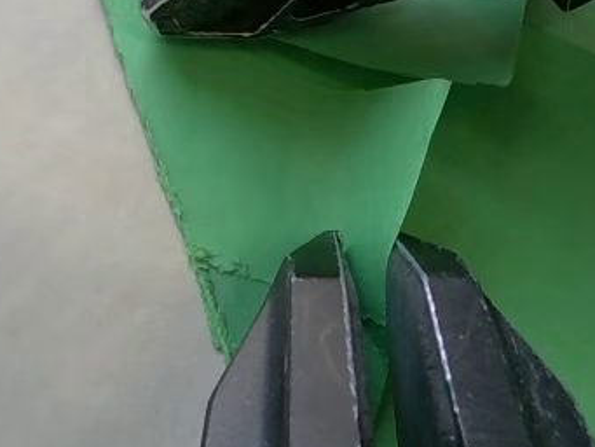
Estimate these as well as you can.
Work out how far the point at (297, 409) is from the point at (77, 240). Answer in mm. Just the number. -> 49
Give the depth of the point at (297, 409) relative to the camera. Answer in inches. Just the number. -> 2.5
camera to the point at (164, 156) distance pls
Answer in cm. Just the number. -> 10.8
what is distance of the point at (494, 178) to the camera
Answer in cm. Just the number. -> 11.9
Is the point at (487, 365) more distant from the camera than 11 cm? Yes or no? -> No
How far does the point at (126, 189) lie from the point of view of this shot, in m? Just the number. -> 0.104
